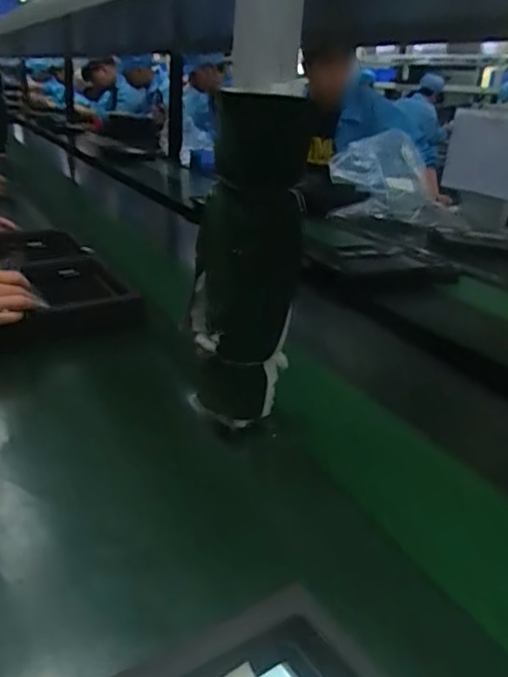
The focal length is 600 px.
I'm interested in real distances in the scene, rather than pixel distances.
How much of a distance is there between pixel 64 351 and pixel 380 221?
1.054 meters

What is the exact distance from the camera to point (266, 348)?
1.774 ft

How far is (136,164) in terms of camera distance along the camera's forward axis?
2280 mm

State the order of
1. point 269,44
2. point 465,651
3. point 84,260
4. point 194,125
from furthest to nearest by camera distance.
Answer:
1. point 194,125
2. point 84,260
3. point 269,44
4. point 465,651

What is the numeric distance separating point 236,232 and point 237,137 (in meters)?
0.078

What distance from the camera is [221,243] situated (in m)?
0.508

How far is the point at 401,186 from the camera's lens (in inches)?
65.67

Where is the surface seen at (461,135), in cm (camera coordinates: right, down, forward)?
(56.2, -55.0, 161.5)

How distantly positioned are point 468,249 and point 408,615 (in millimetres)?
1191

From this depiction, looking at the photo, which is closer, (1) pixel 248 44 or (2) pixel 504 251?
(1) pixel 248 44

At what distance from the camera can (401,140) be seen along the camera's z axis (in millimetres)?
1688

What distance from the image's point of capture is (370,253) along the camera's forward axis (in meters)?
1.195

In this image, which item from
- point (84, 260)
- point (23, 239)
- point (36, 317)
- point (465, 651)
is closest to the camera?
point (465, 651)

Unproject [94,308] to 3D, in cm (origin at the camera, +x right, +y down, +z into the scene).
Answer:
(-20.0, -3.8, 74.8)

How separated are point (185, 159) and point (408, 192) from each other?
1.075 metres

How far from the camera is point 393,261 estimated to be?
1184 mm

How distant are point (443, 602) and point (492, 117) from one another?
4.746 feet

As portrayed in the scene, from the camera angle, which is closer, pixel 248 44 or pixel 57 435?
pixel 248 44

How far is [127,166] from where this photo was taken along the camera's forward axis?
7.419 ft

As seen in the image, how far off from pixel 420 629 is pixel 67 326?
0.520 metres

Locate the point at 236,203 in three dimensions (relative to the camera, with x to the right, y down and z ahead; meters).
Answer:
(-0.014, -0.109, 0.479)

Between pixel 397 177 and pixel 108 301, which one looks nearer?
pixel 108 301

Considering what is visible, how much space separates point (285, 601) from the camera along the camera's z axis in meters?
0.346
